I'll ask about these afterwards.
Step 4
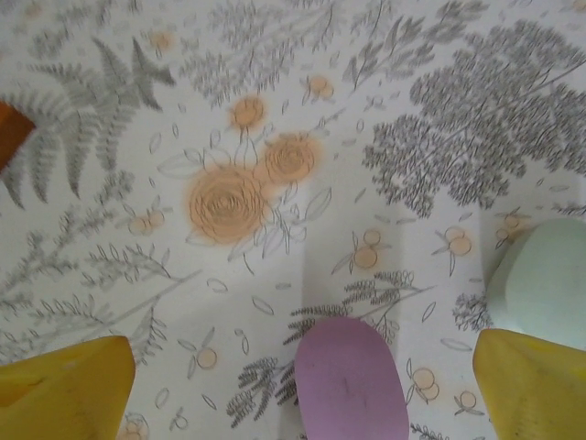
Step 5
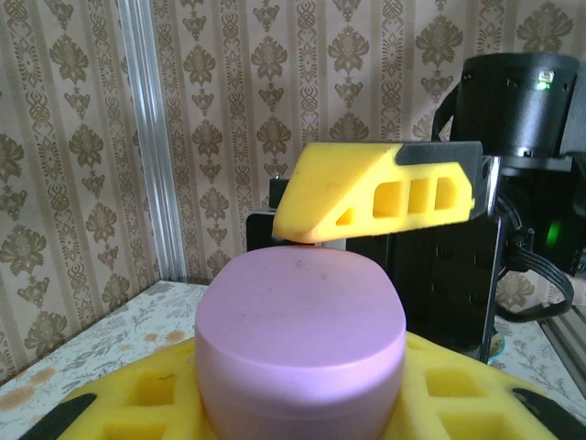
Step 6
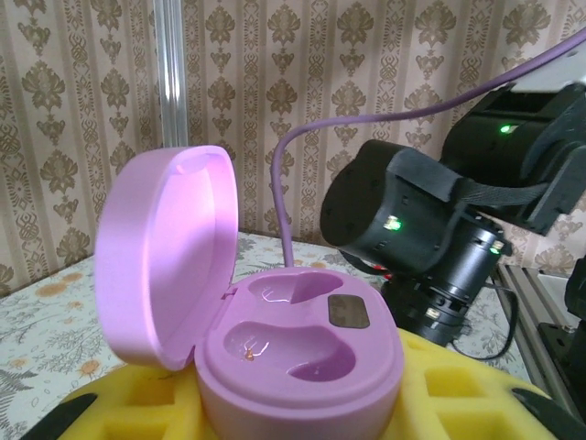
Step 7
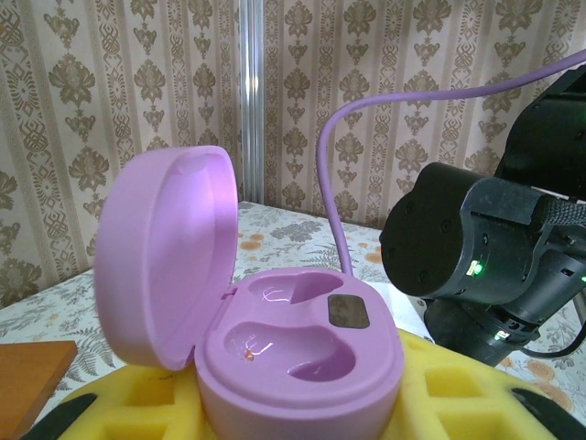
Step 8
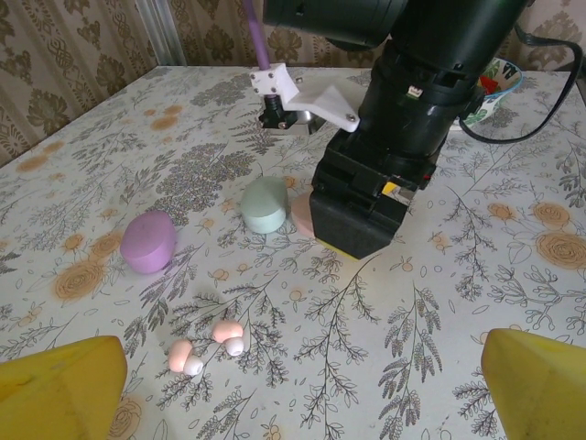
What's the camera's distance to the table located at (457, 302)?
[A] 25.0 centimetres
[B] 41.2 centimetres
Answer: [A] 25.0 centimetres
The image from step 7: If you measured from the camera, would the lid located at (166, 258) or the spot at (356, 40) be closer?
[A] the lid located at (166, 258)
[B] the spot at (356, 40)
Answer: [A] the lid located at (166, 258)
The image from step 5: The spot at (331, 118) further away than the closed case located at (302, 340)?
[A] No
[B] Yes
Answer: [B] Yes
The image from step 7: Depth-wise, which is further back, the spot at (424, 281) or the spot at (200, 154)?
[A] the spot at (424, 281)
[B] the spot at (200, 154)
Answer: [A] the spot at (424, 281)
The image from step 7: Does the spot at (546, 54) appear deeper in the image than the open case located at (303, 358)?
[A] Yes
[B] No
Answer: [A] Yes
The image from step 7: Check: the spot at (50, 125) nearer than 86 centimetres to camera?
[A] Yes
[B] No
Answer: [A] Yes
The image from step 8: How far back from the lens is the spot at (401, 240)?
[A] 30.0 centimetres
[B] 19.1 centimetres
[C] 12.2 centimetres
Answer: [A] 30.0 centimetres
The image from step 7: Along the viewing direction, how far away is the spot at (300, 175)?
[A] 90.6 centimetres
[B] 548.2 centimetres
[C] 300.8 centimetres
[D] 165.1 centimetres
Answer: [A] 90.6 centimetres
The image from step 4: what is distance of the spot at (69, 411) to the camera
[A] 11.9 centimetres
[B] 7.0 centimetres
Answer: [B] 7.0 centimetres
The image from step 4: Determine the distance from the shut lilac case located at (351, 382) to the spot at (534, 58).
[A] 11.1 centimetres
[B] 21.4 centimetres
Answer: [B] 21.4 centimetres
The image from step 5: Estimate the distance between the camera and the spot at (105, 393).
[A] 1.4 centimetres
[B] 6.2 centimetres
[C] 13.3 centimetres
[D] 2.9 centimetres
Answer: [B] 6.2 centimetres
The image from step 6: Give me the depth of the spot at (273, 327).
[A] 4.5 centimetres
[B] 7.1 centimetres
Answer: [B] 7.1 centimetres
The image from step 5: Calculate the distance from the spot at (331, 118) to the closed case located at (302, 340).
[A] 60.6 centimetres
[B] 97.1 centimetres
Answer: [A] 60.6 centimetres
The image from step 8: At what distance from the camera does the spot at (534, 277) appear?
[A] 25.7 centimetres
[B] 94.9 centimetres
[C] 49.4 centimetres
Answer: [A] 25.7 centimetres
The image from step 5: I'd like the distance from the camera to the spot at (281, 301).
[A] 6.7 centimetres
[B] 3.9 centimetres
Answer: [A] 6.7 centimetres
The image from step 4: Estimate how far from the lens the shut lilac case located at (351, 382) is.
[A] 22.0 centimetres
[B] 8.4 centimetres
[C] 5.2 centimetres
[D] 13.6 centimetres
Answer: [D] 13.6 centimetres
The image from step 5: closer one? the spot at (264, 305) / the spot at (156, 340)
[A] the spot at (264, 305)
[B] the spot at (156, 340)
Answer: [A] the spot at (264, 305)
